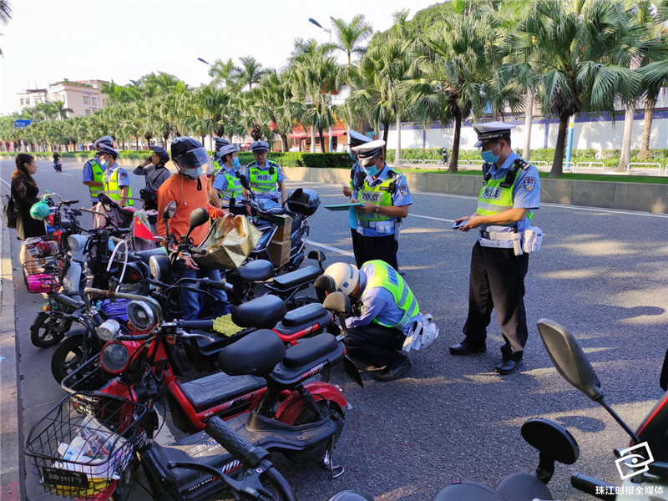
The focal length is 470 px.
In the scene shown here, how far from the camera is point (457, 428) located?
125 inches

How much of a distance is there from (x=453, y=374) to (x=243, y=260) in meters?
1.96

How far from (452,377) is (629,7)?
14.7m

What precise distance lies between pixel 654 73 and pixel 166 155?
12857mm

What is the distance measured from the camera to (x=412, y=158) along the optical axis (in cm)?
3928

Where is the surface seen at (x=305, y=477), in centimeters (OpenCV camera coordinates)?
(-17, 132, 276)

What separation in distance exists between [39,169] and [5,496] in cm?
4990

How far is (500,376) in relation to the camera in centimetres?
386

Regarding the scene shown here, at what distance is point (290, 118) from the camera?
31.9m

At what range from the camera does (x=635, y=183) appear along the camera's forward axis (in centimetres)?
1206

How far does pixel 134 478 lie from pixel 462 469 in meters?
1.78

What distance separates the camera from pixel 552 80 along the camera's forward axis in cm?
1407

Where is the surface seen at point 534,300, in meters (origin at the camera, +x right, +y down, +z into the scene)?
(2.34, 0.58, 5.51)

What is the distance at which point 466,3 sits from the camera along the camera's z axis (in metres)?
23.6

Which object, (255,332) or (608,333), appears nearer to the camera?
(255,332)

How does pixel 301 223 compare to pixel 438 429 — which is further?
pixel 301 223

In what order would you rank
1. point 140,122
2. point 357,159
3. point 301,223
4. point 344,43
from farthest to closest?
point 140,122
point 344,43
point 301,223
point 357,159

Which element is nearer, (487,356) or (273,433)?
(273,433)

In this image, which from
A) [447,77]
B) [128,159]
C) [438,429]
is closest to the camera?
[438,429]

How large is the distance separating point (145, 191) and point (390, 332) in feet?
17.4

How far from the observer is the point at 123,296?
93.1 inches

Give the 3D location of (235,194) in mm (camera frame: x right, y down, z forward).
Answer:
(-1518, -872, 7324)

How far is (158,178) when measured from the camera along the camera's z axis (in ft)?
26.1
